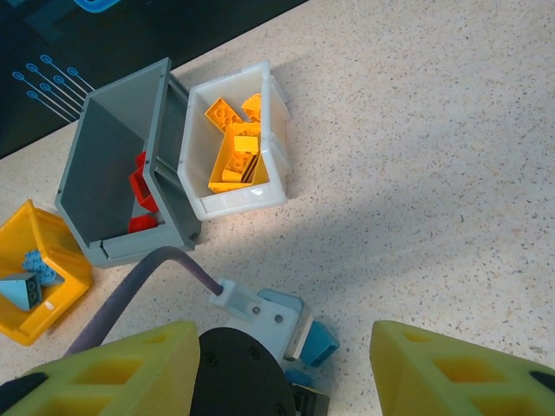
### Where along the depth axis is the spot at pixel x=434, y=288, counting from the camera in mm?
314 mm

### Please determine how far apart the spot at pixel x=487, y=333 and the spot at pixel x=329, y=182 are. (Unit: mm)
218 mm

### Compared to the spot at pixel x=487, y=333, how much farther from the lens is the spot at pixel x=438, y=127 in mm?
96 mm

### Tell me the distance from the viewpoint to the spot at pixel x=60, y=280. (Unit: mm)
514 mm

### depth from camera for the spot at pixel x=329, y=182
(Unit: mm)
407 mm

